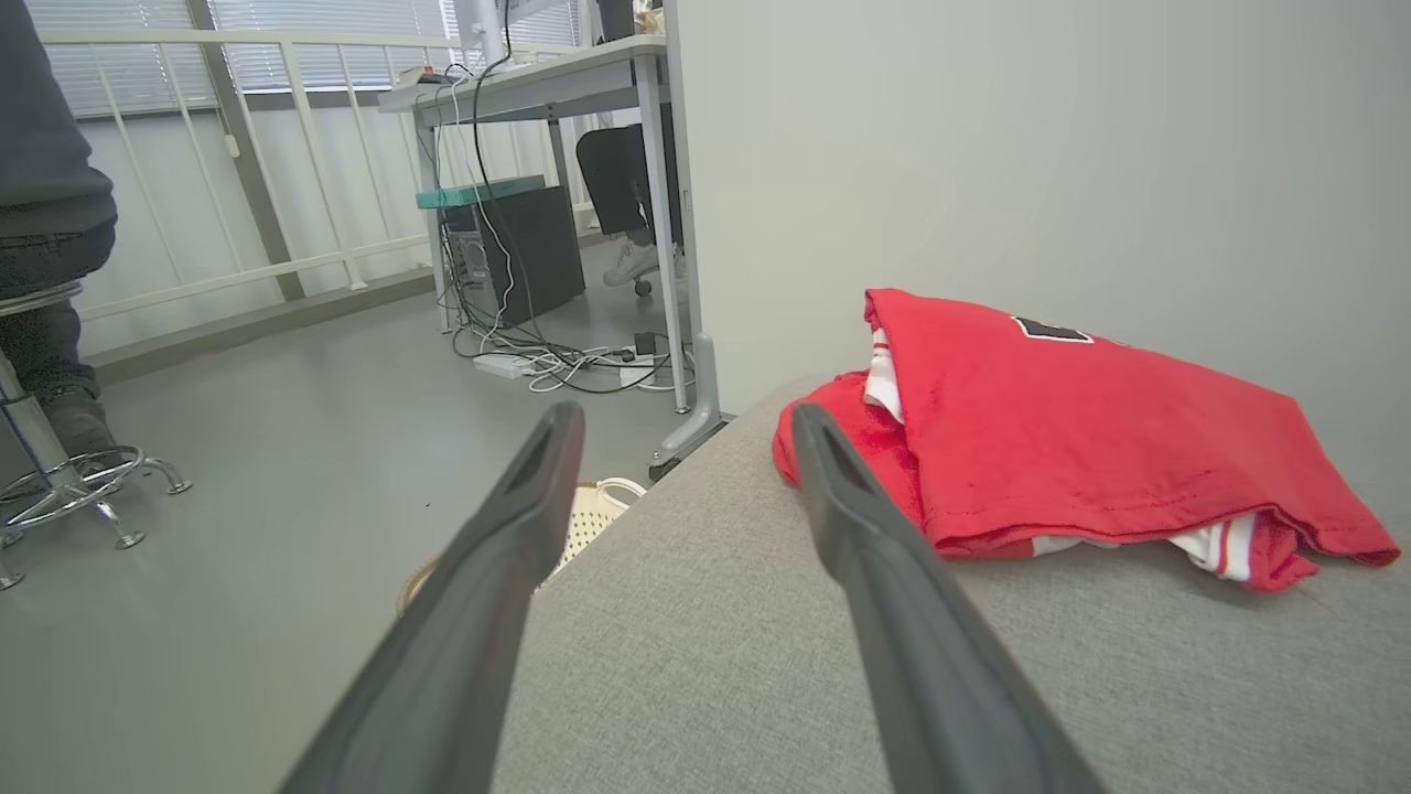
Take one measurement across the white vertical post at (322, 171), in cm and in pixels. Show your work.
Actual size ≈ 97.5 cm
Endpoints: (283, 41), (358, 287)
Size in pixels = sqrt((358 - 283)^2 + (287 - 41)^2) = 257 px
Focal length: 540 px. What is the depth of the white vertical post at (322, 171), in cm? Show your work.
Depth = focal length * actual size / size in pixels = 540 * 97.5 / 257 = 204.9 cm
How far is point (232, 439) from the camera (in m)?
1.39
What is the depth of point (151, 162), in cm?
180.5
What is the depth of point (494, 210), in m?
1.77
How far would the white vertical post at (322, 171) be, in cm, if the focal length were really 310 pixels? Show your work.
Depth = focal length * actual size / size in pixels = 310 * 97.5 / 257 = 117.6 cm
